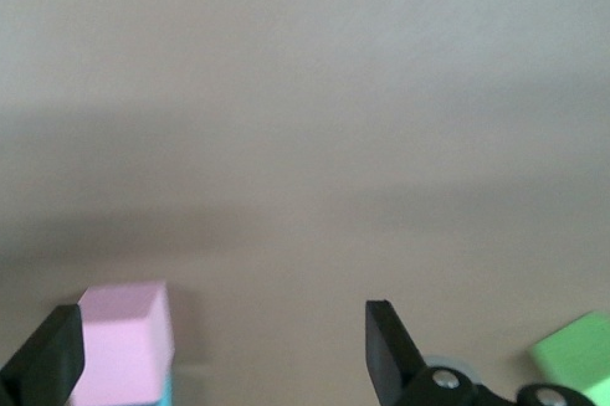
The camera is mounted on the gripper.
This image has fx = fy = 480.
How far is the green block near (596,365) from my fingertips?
34.4 centimeters

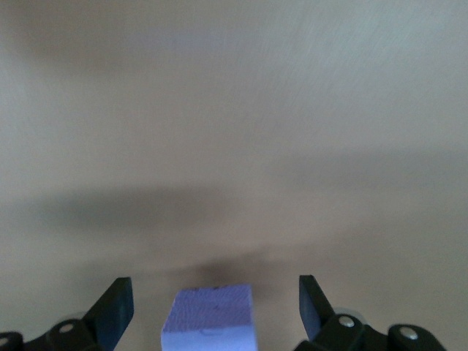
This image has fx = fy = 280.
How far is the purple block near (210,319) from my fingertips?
2.7 centimeters

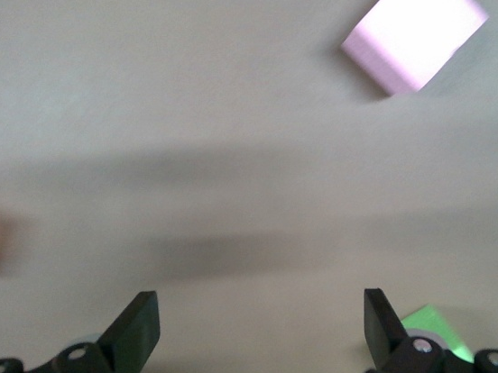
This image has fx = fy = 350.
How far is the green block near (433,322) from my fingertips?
20.6 centimeters

